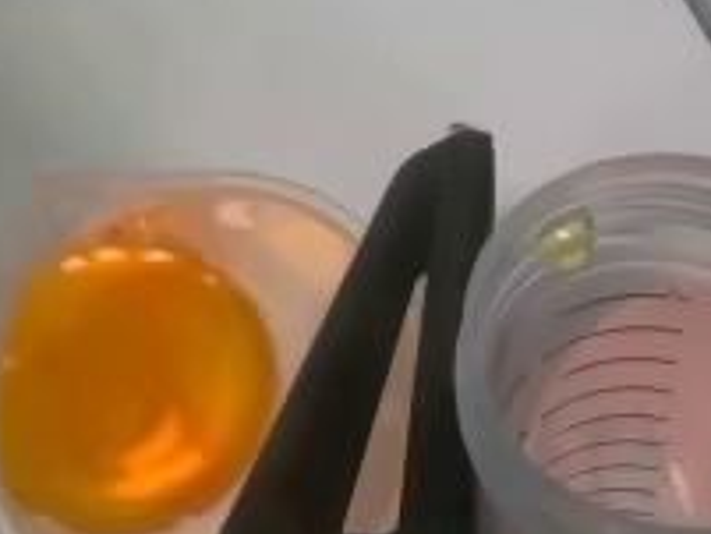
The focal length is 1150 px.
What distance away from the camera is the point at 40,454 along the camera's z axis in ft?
0.942

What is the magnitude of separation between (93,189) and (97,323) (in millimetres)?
33

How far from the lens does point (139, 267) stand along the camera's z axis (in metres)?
0.298

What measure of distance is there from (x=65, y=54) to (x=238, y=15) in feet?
0.150

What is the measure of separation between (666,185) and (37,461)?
22.0cm

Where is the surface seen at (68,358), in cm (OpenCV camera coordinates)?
(-6.7, 2.2, 29.0)

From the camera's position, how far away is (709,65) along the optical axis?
36.6 centimetres

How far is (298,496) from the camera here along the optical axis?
8.3 cm

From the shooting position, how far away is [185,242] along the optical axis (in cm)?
30.3

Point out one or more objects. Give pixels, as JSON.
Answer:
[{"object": "tube", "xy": [677, 376]}]

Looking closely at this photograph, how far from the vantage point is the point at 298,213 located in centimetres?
31.5

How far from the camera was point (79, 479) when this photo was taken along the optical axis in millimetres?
290

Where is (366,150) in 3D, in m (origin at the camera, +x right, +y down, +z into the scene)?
(0.004, -0.033, 0.322)

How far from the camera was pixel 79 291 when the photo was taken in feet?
0.959
